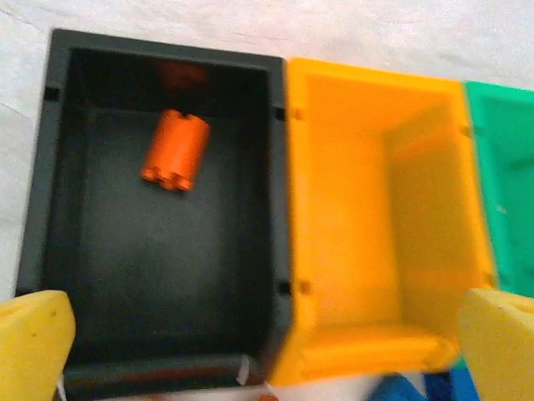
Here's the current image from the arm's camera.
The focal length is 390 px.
camera-relative depth of the yellow-orange bin at [376, 221] versus the black bin at [57, 221]: farther or closer?
Farther.

State whether the gripper appears to the left or right of the yellow-orange bin at [376, 221] in the photo.
Left.

If the yellow-orange bin at [376, 221] stays put, which way does the black bin at [57, 221] go to reach it, right or left?
Right.

